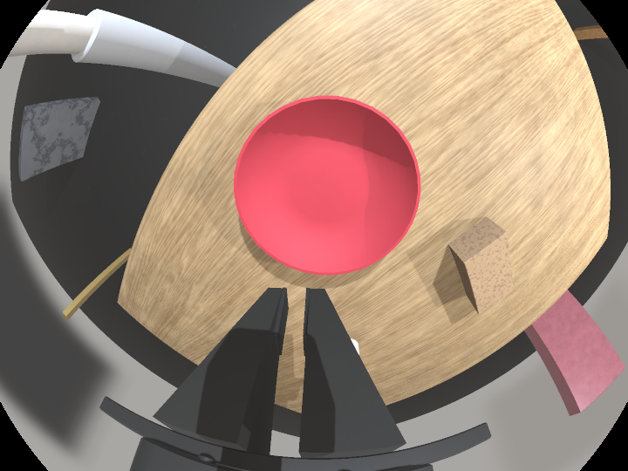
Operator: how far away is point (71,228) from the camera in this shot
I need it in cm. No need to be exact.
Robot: 137 centimeters
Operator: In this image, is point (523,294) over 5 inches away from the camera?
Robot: Yes
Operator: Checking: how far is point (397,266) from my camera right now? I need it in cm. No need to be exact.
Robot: 25 centimeters
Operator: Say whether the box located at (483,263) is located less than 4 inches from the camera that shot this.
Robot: No
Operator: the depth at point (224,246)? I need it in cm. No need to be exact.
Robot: 25 centimeters
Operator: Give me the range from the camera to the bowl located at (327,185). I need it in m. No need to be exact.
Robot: 0.21 meters
